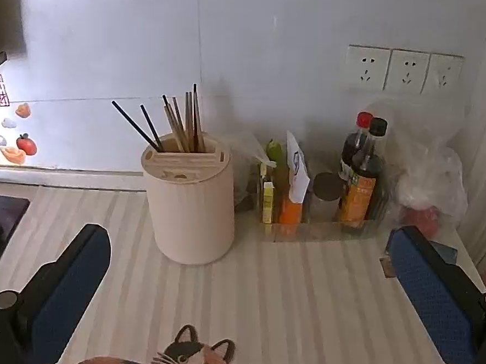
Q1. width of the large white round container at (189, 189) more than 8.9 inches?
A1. No.

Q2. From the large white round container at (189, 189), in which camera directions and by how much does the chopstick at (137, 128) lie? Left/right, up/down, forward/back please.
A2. Left by 5.0 inches, up by 3.3 inches and forward by 6.3 inches.

